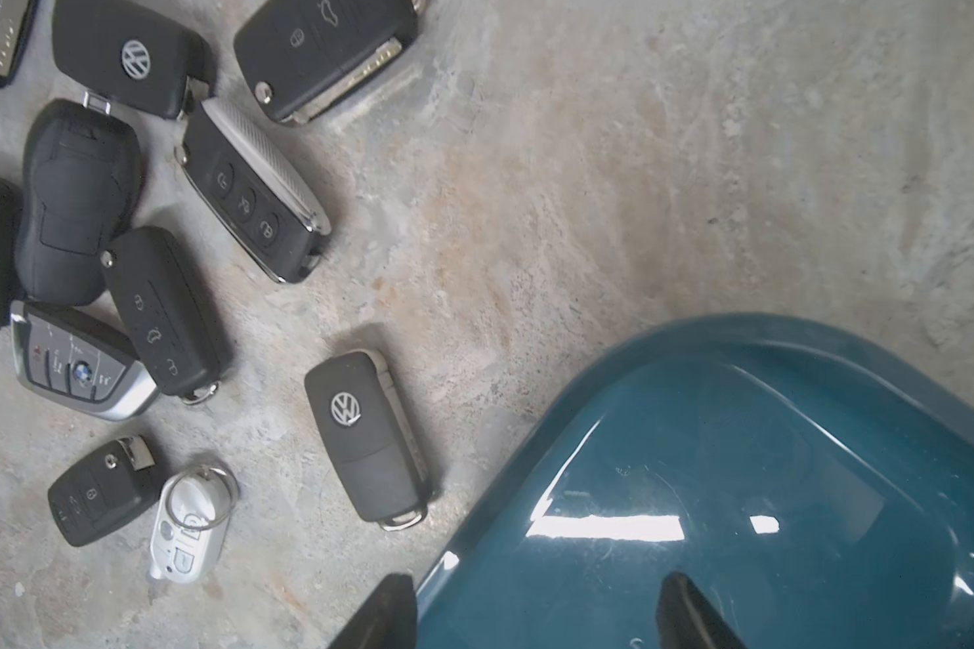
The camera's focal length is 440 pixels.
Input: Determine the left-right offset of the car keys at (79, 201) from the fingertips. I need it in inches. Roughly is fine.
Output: Left by 7 in
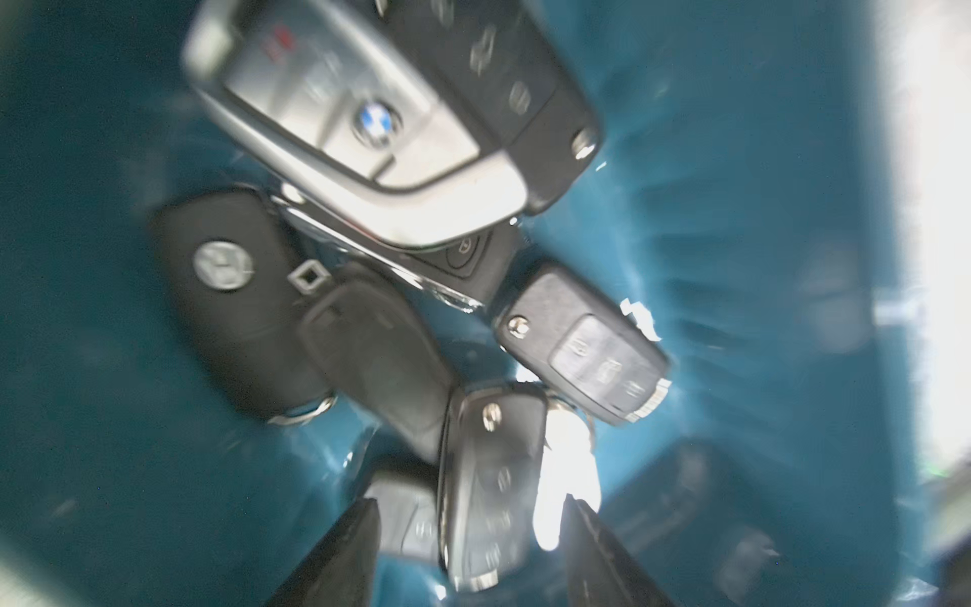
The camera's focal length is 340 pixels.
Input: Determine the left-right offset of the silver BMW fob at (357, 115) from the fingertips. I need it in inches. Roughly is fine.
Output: Left by 1 in
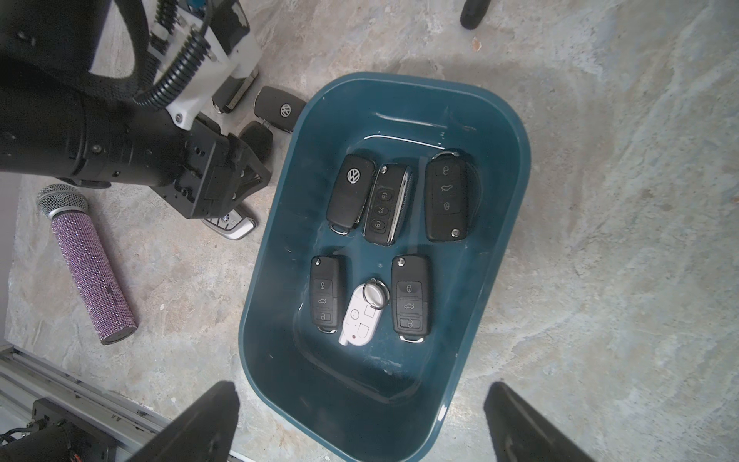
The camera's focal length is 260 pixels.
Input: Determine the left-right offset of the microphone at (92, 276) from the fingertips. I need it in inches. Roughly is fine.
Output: Left by 14 in
